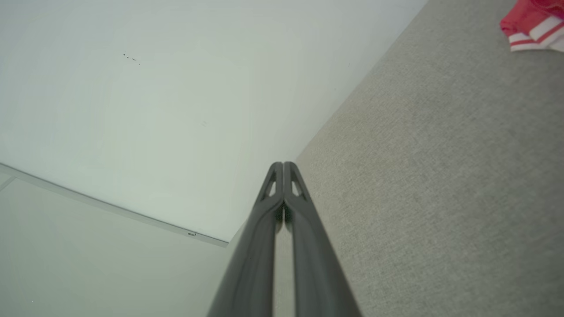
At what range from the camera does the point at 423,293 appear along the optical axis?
157mm

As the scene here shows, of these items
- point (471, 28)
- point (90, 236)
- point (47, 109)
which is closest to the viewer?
point (471, 28)

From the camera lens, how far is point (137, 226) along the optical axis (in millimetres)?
1014

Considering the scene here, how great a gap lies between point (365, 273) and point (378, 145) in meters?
0.145

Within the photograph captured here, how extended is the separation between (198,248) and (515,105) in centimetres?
122.3

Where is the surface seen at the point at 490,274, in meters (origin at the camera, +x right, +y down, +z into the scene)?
(0.132, 0.075, 0.129)

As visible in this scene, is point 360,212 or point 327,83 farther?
point 327,83

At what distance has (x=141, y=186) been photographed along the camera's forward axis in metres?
0.899

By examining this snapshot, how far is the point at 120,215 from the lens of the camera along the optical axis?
99.4 cm

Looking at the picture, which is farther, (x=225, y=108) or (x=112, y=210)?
(x=112, y=210)

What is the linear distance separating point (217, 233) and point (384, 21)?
108.0 centimetres

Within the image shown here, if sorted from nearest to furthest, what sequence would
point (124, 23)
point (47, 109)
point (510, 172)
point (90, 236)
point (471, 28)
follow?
point (510, 172), point (471, 28), point (124, 23), point (47, 109), point (90, 236)

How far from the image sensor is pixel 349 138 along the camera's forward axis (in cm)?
33.2

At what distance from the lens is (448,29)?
0.247 meters

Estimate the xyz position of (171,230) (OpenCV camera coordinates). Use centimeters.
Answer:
(-55.8, 37.2, 107.6)

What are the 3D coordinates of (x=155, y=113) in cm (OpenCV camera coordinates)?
(-40.8, -14.0, 68.8)

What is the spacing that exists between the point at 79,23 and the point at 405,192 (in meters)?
0.831

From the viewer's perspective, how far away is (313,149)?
439 millimetres

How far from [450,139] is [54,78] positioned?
99.2 cm

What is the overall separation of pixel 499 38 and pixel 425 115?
0.292 feet

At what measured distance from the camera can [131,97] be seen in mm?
660

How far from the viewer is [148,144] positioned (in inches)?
30.07

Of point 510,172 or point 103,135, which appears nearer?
point 510,172
